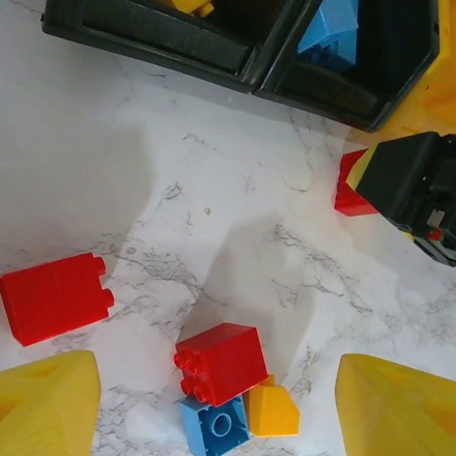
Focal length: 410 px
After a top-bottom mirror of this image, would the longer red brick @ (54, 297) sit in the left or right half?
left
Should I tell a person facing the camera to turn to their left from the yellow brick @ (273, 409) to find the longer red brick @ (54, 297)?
no
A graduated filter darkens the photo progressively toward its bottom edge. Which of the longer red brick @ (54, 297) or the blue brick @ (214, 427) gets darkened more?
the blue brick
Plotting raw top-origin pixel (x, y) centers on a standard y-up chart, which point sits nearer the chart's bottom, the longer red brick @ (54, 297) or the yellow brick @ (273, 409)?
the longer red brick
